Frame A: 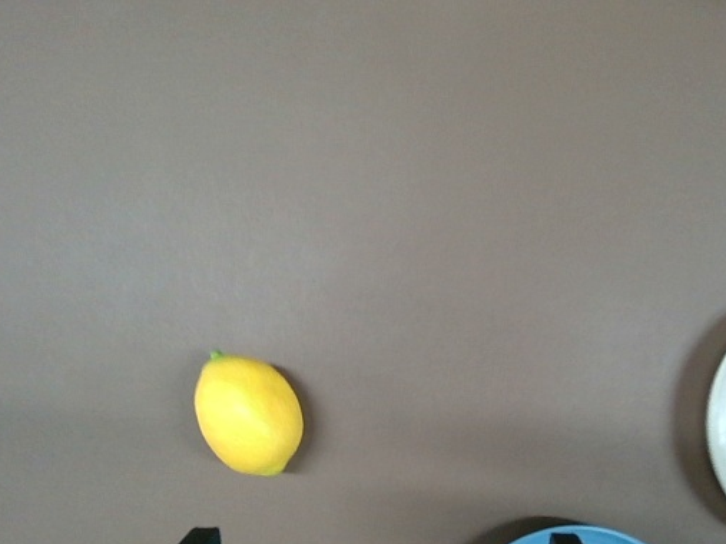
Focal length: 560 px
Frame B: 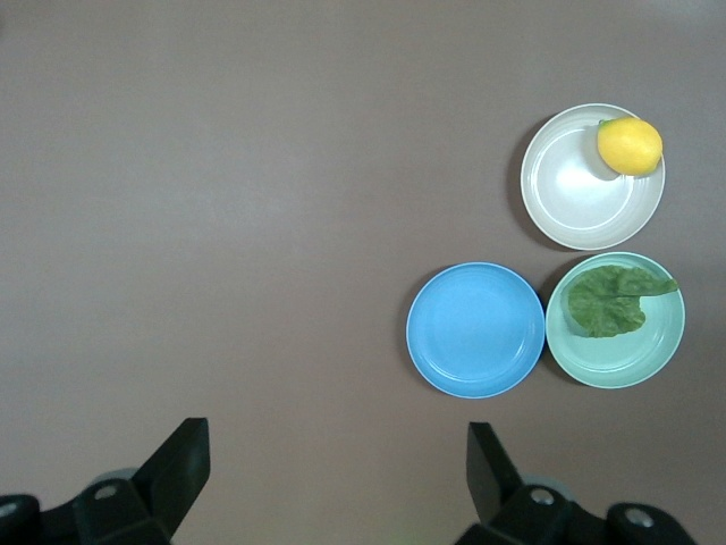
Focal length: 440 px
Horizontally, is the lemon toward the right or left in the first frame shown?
Left.
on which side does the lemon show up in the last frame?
Right.
